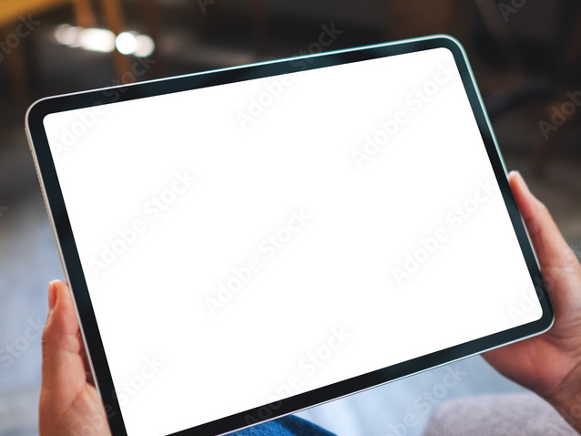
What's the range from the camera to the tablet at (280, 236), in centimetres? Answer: 46.4 centimetres
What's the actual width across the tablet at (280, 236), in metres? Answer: 0.248 metres
